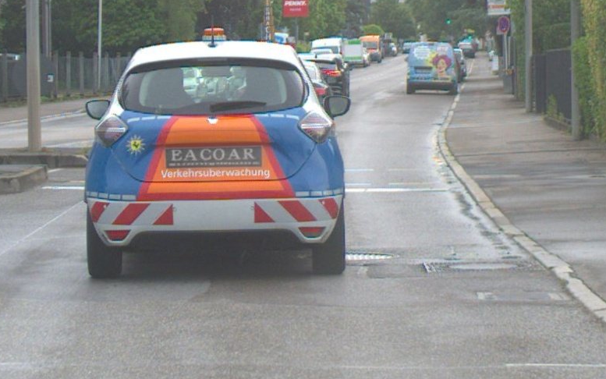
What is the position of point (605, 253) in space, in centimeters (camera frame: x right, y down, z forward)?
(206, 43, 1839)

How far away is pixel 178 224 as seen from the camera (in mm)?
16554

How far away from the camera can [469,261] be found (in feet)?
60.1

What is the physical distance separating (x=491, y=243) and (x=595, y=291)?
3452 mm

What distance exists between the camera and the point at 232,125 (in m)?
16.6

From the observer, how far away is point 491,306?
15.4 m

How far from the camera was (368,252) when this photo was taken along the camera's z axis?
1911 cm

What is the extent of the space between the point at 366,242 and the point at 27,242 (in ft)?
8.17

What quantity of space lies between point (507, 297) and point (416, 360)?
9.60ft

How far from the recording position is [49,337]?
45.6 feet

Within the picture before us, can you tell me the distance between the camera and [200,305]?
605 inches

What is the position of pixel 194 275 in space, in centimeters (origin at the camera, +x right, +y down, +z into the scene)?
(-68, 54, 1683)

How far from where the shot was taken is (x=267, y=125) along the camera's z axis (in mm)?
16634

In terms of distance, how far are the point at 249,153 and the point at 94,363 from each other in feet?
13.4

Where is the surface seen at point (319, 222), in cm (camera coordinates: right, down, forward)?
(10, 21, 1667)

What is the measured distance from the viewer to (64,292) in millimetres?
16374

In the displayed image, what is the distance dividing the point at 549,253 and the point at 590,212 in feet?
13.1

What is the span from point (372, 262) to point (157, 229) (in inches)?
83.9
